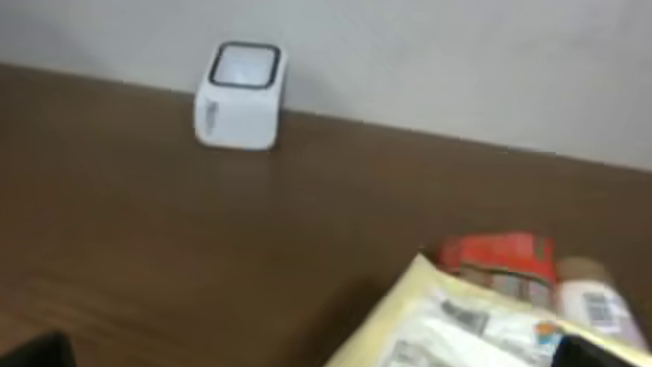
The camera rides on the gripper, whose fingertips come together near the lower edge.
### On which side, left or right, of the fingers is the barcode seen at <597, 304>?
right

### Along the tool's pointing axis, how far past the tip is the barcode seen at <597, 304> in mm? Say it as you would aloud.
one hundred sixty-two millimetres

